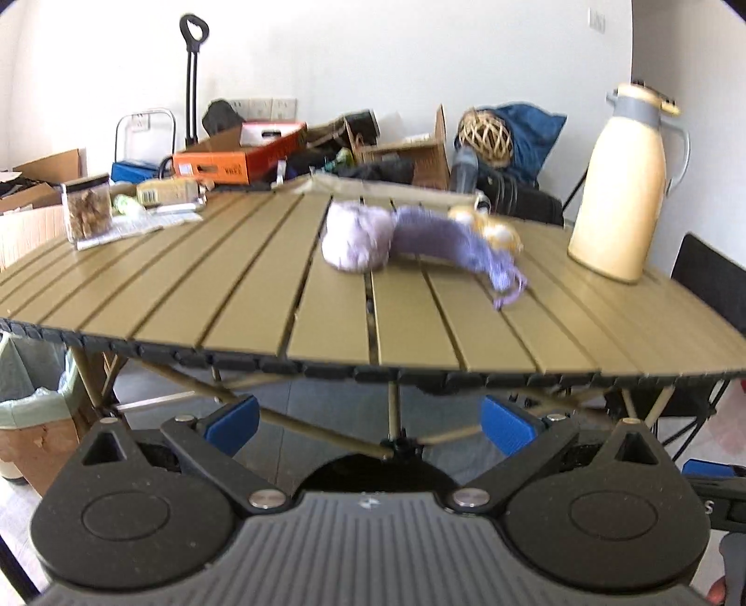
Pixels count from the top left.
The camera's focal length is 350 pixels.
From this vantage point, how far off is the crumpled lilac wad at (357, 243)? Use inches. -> ~12.7 inches.
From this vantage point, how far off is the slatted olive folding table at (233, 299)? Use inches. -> ~10.9 inches.
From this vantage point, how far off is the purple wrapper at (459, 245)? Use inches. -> ~13.7 inches.
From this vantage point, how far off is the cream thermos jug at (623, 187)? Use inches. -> ~15.5 inches.
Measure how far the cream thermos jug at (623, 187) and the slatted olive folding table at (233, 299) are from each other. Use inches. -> ~21.0 inches.
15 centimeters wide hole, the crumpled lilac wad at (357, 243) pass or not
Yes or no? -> Yes.
